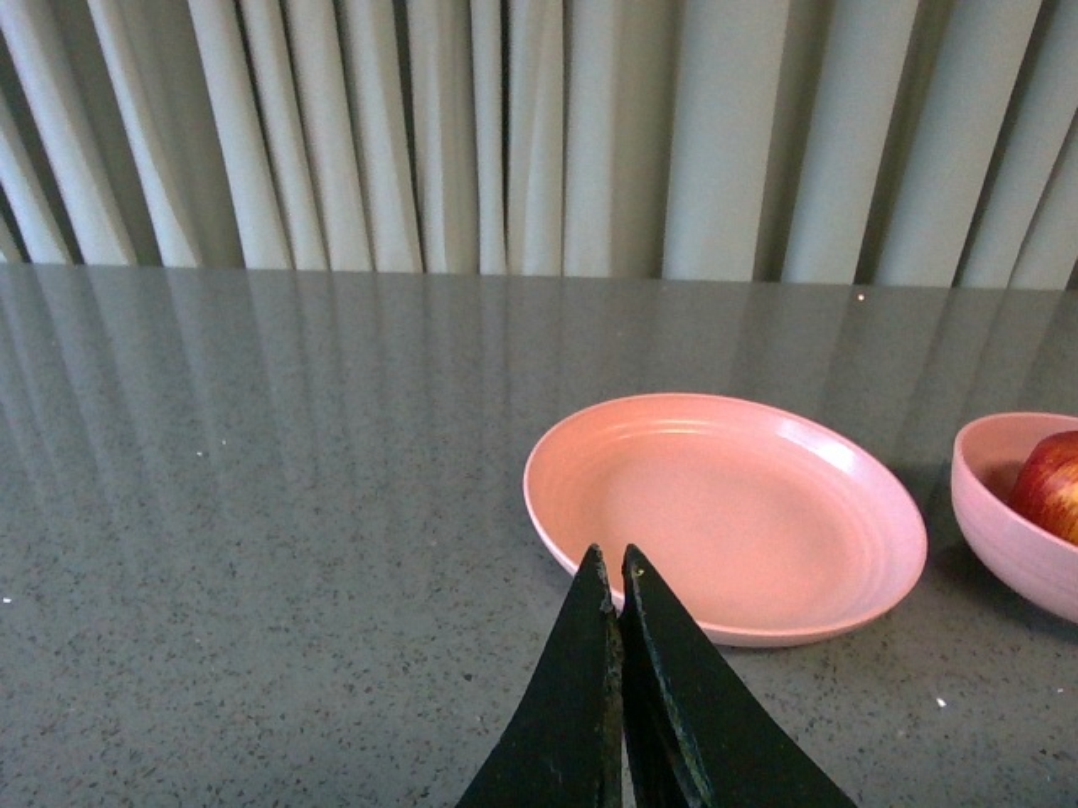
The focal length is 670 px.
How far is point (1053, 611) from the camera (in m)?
0.289
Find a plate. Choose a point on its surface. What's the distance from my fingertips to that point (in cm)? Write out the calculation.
Where the fingertips would meet: pixel (597, 555), depth ≈ 10.2 cm
Plate: pixel (725, 507), depth ≈ 36.7 cm
Forward = object depth - fingertip depth = 36.7 - 10.2 = 26.5 cm
Right of the fingertips ≈ 9.3 cm
Down from the fingertips ≈ 3.0 cm
Distance = sqrt(forward^2 + right^2 + down^2) = sqrt(26.5^2 + 9.3^2 + 3.0^2) = 28.2 cm
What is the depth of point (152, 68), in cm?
63.8
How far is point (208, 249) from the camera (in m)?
0.737
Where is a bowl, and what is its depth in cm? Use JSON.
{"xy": [1011, 524], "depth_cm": 27.8}
